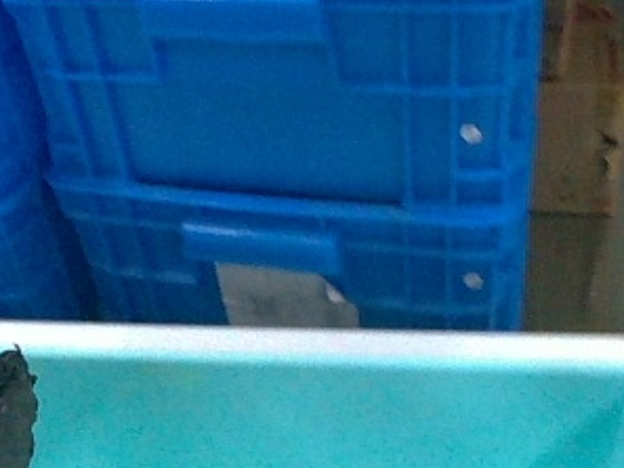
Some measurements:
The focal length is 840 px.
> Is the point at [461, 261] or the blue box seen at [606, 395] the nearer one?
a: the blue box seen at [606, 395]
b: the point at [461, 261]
a
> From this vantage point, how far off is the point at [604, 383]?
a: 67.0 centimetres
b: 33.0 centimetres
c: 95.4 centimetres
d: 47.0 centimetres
b
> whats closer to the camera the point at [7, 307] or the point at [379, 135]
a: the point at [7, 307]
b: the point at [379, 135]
b
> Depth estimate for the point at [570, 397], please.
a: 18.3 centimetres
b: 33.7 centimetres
b
